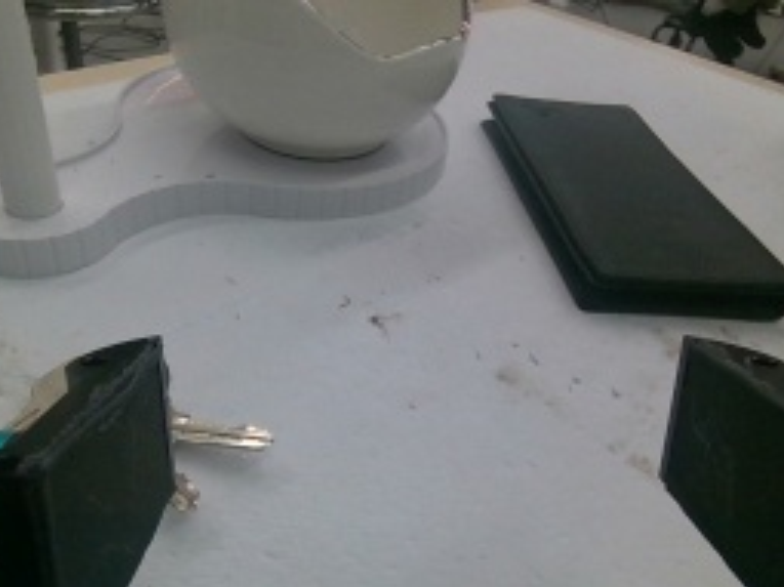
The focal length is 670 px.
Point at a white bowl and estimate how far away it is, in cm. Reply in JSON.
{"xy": [324, 69], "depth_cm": 25.8}
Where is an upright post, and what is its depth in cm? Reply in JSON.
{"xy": [7, 109], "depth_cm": 22.1}
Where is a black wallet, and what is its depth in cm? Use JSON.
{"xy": [631, 207], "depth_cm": 30.3}
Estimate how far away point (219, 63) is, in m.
0.268
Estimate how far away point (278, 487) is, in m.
0.185
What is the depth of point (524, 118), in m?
0.371
